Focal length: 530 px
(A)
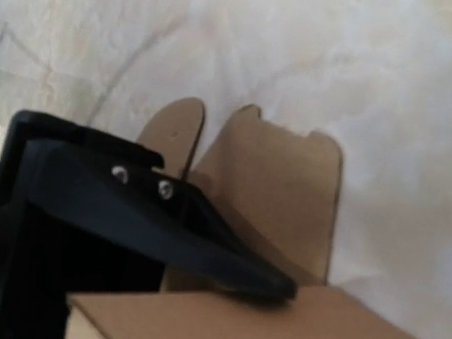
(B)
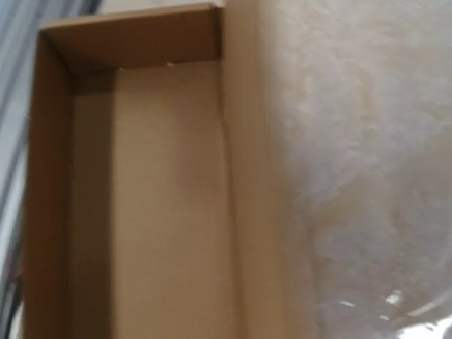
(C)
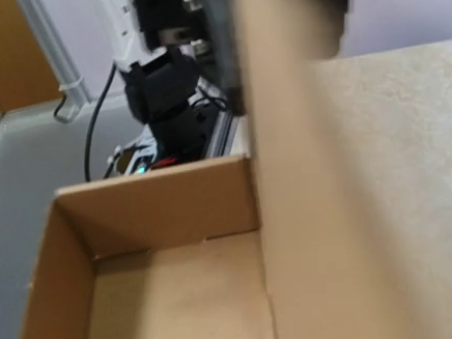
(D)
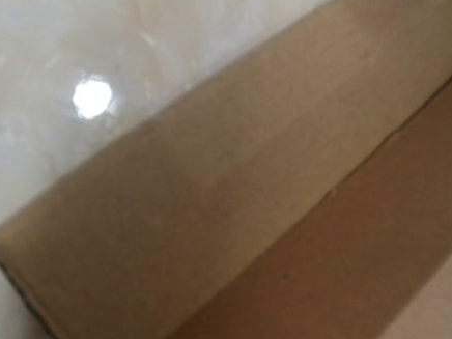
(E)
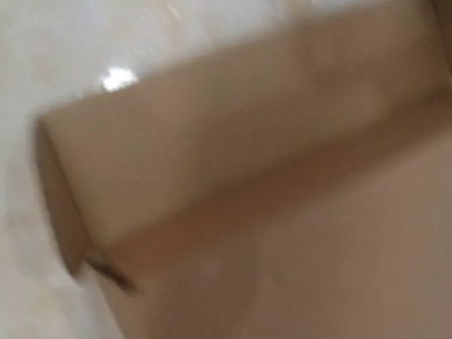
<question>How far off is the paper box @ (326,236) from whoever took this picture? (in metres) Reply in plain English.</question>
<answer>Its depth is about 0.144 m.</answer>
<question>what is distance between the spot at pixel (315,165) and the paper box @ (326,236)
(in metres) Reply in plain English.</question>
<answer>They're about 0.040 m apart.</answer>
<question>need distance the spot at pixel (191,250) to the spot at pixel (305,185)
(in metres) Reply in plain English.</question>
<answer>Around 0.044 m, point to point.</answer>
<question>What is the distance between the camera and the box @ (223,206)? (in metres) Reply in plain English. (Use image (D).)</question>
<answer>Around 0.133 m.</answer>
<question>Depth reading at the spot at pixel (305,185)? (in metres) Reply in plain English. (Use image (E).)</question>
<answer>That's 0.159 m.</answer>
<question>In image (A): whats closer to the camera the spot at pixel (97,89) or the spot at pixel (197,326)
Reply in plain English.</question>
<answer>The closer one is the spot at pixel (197,326).</answer>
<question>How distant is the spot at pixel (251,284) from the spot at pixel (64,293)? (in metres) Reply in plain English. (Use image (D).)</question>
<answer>It comes to 0.045 m.</answer>
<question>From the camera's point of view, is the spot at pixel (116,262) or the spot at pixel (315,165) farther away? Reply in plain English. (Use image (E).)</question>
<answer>The spot at pixel (315,165) is deeper.</answer>
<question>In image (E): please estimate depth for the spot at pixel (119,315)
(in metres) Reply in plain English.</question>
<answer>Looks like 0.154 m.</answer>
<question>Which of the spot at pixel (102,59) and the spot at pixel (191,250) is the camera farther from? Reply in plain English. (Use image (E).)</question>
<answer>I think the spot at pixel (102,59).</answer>
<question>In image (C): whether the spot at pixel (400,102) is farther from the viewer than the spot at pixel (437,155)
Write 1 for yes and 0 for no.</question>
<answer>1</answer>
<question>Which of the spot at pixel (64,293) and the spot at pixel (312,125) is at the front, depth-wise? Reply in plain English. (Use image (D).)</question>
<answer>Should be the spot at pixel (64,293).</answer>
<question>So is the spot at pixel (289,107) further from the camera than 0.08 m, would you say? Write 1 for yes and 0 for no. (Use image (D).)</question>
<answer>1</answer>
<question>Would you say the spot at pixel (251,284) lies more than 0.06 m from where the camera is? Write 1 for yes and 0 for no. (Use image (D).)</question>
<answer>1</answer>
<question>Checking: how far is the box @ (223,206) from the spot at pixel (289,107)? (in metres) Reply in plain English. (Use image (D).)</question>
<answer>0.034 m</answer>
